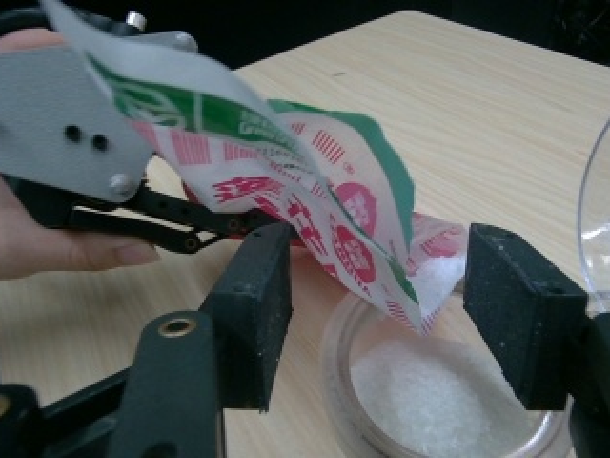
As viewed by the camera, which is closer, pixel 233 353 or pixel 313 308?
pixel 233 353

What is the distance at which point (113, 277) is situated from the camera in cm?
30.3

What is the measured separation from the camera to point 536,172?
316 mm

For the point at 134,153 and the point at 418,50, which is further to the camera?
the point at 418,50

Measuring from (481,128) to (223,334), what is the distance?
0.363 meters

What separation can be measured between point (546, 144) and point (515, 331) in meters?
0.332

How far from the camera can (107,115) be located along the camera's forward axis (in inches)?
4.98

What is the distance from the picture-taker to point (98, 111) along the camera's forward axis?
0.125m

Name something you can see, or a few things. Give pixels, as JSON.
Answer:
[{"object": "packet", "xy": [342, 210]}]

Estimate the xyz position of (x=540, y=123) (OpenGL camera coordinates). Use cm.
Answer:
(21.8, 9.8, -36.4)

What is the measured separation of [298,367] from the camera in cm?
23.0

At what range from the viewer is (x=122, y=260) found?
0.622 feet

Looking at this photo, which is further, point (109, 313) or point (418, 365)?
point (109, 313)

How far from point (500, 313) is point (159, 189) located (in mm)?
338

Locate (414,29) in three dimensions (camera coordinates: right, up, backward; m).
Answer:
(0.152, 0.277, -0.560)

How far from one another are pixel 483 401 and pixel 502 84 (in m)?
0.398

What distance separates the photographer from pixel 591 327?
63 millimetres

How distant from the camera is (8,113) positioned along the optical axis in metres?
0.117
